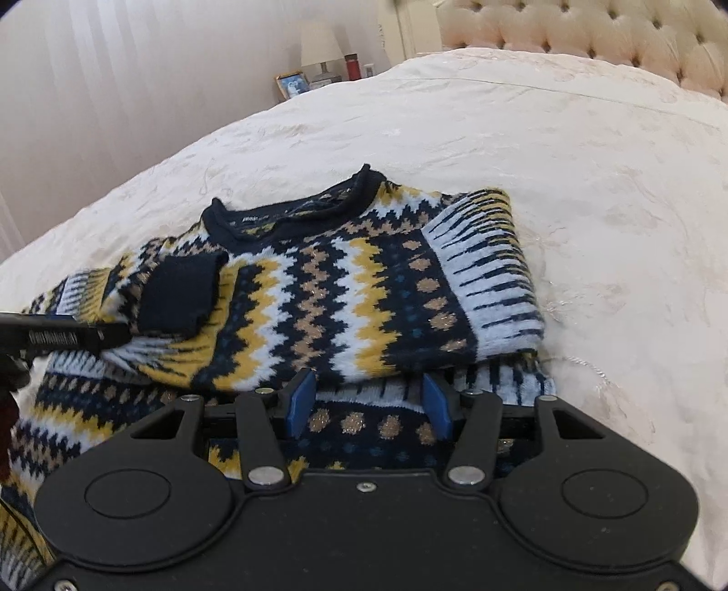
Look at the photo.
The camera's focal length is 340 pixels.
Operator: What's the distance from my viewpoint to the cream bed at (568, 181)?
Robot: 11 inches
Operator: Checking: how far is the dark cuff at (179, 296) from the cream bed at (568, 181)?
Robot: 14 inches
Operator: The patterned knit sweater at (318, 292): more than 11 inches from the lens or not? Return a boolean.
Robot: false
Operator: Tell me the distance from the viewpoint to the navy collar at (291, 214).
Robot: 10 inches
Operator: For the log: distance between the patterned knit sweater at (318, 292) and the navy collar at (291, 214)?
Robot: 4 inches
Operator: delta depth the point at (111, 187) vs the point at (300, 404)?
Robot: 34 inches
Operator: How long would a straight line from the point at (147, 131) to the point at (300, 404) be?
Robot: 55 inches
